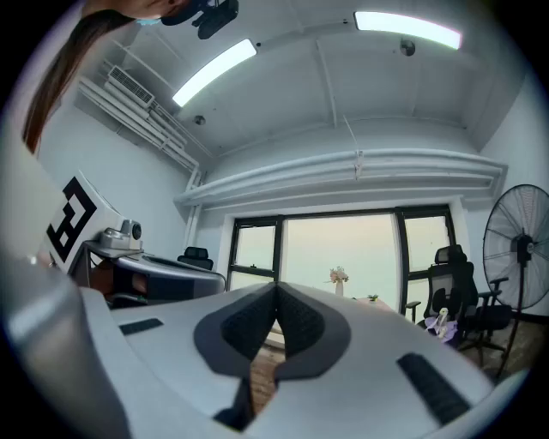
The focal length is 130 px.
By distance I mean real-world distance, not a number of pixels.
| dist point (159,180) to point (382,227) | 3.8 metres |
| depth to point (184,210) | 2.4 metres |
| distance from point (184,210) to point (195,232) | 0.6 metres |
| camera range to point (195,232) | 2.3 metres |
| point (341,123) observed depth | 1.7 metres |
| point (215,166) to point (344,146) dist | 2.6 metres |
| point (215,166) observed depth | 2.6 metres |
